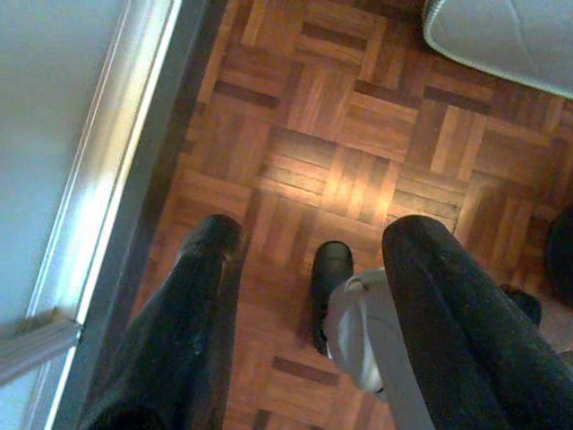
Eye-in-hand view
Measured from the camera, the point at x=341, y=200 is 64 cm away.
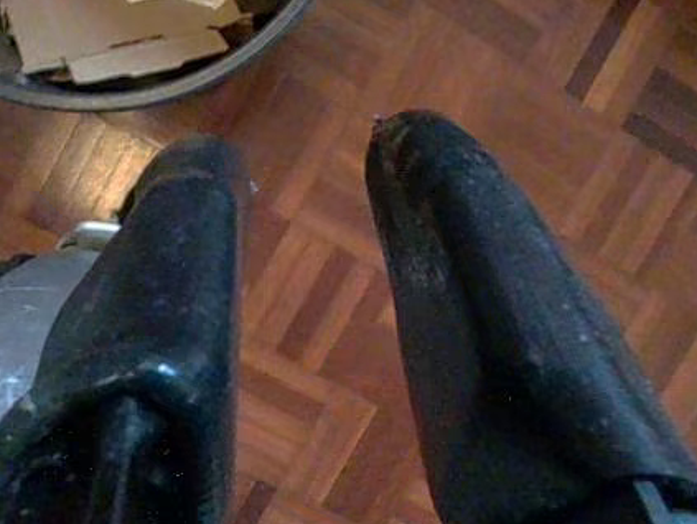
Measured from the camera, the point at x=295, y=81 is 64 cm away.
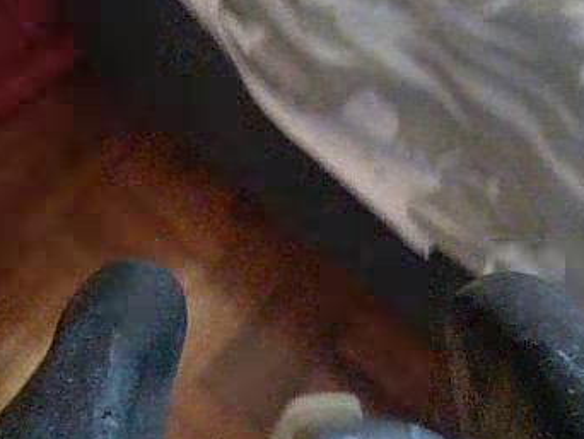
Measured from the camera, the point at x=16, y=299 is 55 cm away.
